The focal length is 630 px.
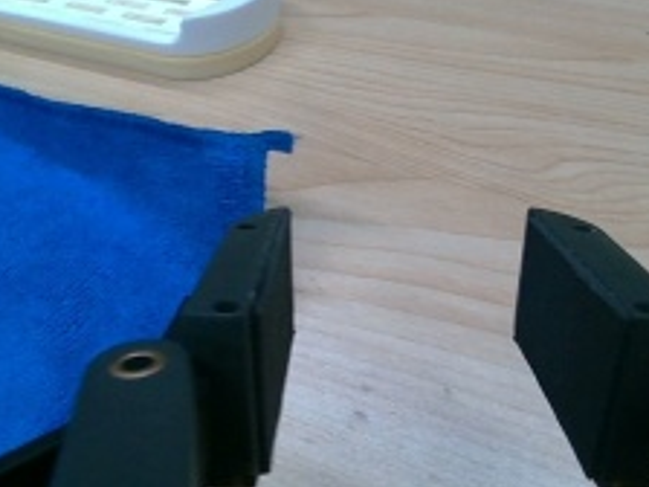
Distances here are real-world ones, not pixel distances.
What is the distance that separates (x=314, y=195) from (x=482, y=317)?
0.069m

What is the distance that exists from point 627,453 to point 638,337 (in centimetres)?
1.6

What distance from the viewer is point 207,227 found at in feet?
0.594

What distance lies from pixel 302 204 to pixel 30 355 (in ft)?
0.291

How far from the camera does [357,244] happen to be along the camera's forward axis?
0.190 meters

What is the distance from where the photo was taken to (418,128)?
0.224m

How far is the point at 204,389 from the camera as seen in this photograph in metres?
0.075

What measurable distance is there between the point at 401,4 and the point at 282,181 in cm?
12.6

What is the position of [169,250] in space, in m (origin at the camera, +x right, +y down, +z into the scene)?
(-0.045, 0.002, 0.188)

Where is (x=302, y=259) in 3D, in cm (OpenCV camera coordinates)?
(-0.6, 0.5, 18.7)

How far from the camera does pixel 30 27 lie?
27.5cm

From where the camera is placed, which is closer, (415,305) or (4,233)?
(415,305)

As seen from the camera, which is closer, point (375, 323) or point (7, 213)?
point (375, 323)

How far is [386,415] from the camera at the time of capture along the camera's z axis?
0.152 meters

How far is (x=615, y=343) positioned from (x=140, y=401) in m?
0.053

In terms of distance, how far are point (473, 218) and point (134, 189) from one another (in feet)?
0.352

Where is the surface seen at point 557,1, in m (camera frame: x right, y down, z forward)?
(0.106, -0.110, 0.279)

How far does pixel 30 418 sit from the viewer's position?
158mm

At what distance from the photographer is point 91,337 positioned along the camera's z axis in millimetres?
172

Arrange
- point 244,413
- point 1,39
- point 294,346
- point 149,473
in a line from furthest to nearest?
1. point 1,39
2. point 294,346
3. point 244,413
4. point 149,473

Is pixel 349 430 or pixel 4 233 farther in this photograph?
pixel 4 233

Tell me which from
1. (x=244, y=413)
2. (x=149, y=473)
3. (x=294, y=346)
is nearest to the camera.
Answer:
(x=149, y=473)

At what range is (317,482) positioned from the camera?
5.61 inches
